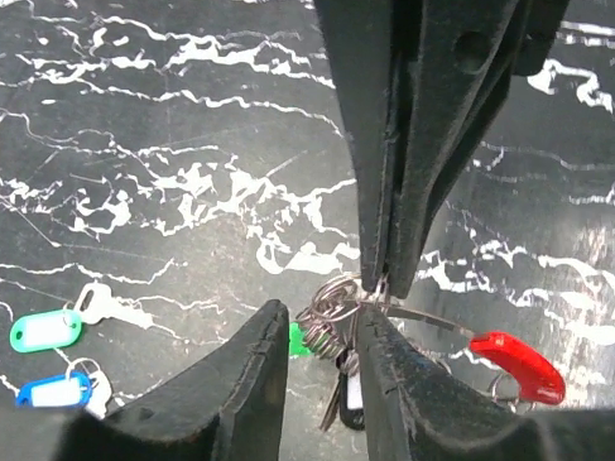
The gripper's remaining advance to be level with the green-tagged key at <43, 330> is 9.0 centimeters.
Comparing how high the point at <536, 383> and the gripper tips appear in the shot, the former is lower.
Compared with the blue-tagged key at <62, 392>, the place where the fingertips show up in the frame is higher.
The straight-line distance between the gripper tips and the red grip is 9.6 centimeters.
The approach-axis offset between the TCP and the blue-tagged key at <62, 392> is 5.4 centimeters.
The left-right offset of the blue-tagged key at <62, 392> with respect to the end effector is 15.3 centimeters left.
